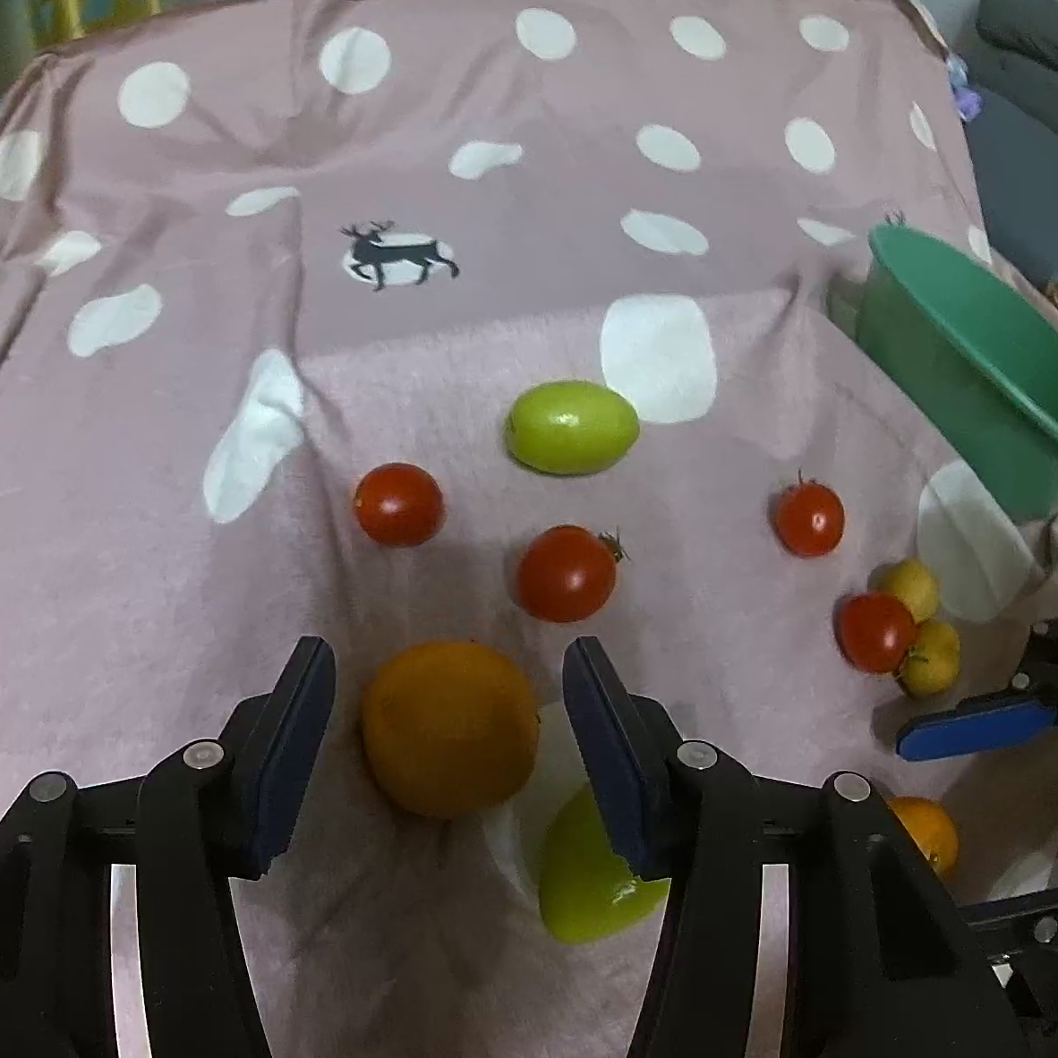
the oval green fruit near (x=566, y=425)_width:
3.5 cm.
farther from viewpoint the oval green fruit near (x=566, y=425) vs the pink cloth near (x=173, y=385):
The pink cloth.
